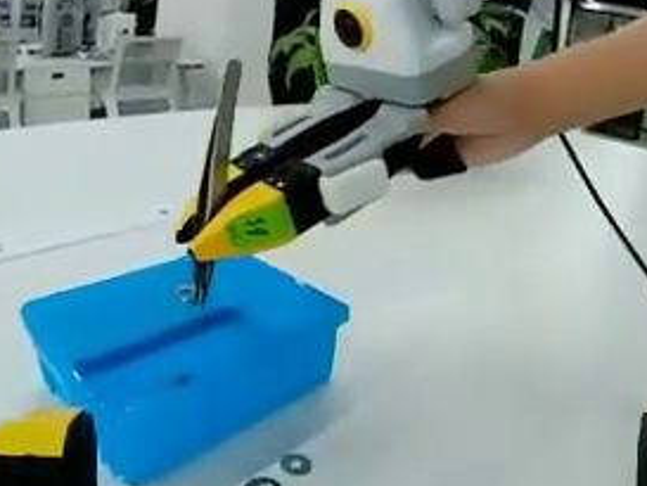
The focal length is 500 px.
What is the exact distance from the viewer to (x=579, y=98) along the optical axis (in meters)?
0.253

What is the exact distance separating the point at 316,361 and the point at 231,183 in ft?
0.387

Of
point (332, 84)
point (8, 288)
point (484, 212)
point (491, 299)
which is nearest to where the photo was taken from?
point (332, 84)

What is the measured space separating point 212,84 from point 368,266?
2946mm

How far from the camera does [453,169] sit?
0.946ft

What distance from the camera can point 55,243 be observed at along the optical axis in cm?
44.0

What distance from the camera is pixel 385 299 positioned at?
0.420 metres

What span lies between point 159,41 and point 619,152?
8.129 ft

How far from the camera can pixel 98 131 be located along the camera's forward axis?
2.972 feet

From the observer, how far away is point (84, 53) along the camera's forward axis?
9.452ft

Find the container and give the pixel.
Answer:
[190, 361]

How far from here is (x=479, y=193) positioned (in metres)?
0.758

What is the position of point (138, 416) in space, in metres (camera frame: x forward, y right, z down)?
(0.197, -0.080, 0.076)

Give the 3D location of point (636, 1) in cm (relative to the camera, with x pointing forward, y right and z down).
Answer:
(435.8, 352.6, -268.2)

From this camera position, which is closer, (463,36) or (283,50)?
(463,36)

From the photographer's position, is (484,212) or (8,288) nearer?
(8,288)

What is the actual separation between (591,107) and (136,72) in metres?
2.838

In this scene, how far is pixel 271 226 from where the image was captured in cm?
22.7

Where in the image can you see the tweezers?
(216, 148)
